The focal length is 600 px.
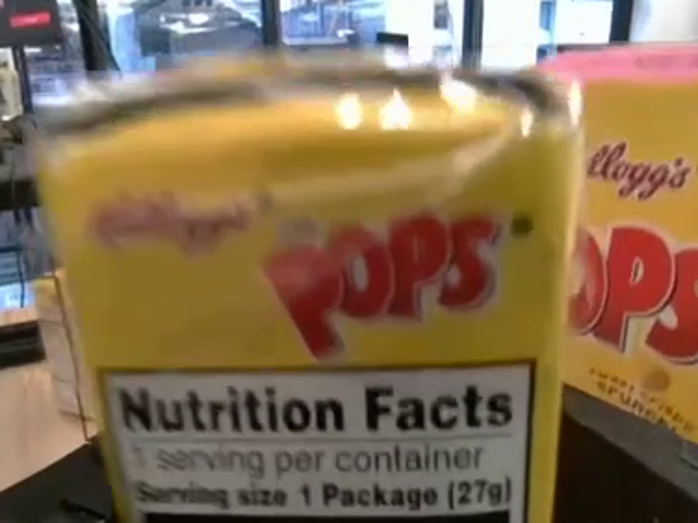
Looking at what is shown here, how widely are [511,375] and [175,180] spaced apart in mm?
35

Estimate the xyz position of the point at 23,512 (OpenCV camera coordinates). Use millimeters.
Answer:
(-32, 24, 55)

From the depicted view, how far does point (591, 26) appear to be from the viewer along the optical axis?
4.19 metres

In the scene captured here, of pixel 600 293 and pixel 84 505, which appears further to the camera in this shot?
pixel 600 293

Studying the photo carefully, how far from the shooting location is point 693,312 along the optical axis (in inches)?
4.89

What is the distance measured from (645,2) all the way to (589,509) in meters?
4.71

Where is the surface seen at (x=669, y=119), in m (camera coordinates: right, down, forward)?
(0.063, -0.028, 0.122)

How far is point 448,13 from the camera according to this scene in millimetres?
3833

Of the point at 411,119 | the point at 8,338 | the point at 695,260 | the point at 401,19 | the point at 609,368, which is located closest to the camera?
the point at 411,119

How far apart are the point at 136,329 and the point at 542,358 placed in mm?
37

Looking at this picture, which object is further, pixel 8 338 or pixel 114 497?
pixel 8 338

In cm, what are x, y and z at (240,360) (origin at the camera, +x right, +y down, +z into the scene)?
(-1.0, 0.9, 5.4)

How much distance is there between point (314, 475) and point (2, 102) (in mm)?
1509

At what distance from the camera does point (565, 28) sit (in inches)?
162.36

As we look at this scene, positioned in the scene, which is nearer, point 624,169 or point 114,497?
point 114,497

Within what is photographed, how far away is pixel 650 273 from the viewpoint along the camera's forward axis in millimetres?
131

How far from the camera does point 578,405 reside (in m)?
0.09

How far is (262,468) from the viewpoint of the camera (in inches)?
2.23

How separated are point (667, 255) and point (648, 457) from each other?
0.07m

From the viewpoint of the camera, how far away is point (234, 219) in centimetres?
5.2

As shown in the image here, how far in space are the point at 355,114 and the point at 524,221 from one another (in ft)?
0.06

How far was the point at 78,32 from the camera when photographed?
1281 mm

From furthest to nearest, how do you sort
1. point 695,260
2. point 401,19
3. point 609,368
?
point 401,19 → point 609,368 → point 695,260
